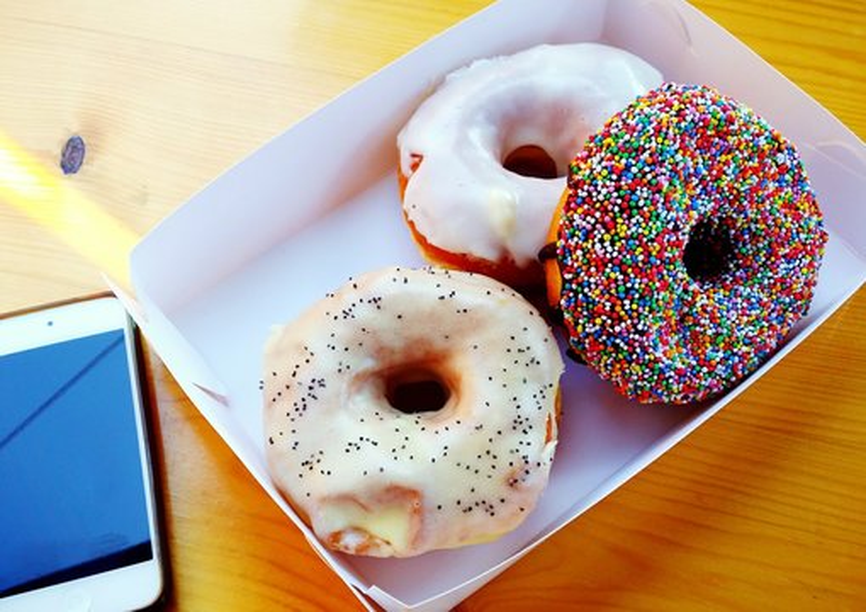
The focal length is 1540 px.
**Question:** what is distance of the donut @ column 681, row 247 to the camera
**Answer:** Approx. 0.449 meters.

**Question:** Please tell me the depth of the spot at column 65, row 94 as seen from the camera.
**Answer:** Approx. 0.517 meters.

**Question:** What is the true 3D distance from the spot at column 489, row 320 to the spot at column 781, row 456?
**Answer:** Approx. 0.099 meters.

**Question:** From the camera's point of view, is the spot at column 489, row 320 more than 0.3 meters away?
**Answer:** Yes.

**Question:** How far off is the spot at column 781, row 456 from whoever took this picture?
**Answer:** Approx. 0.466 meters.

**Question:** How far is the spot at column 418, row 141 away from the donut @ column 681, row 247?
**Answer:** Approx. 0.094 meters.

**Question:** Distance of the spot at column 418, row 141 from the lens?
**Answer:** Approx. 0.490 meters.

